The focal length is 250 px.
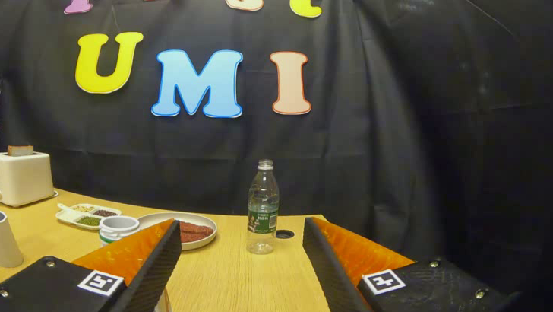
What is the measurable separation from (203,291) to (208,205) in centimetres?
60.6

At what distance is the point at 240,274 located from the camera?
392 millimetres

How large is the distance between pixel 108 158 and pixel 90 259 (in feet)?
3.189

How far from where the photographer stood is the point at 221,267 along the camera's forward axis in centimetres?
41.2

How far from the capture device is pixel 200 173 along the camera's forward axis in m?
0.898

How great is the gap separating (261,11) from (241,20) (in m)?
0.107

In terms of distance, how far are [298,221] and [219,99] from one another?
0.573 metres

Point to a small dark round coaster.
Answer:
[285,234]

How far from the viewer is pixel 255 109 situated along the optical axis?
91.6 cm

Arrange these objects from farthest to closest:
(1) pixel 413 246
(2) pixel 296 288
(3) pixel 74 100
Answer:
(3) pixel 74 100 → (1) pixel 413 246 → (2) pixel 296 288

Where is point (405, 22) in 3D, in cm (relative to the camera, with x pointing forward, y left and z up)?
(68.9, -49.0, 52.2)

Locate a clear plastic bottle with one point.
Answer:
(263, 208)

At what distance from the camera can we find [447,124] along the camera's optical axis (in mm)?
604

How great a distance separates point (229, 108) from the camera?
2.957 ft

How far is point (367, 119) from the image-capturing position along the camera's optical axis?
2.963ft

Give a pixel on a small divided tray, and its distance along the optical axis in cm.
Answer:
(88,214), 50.3 cm

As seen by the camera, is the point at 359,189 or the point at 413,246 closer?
the point at 413,246

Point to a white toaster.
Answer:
(20, 177)

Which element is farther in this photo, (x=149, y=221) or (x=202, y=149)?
(x=202, y=149)

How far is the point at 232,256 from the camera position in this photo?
467 millimetres

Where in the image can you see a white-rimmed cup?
(119,227)

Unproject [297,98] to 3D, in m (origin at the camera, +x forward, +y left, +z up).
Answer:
(0.936, -0.084, 0.251)
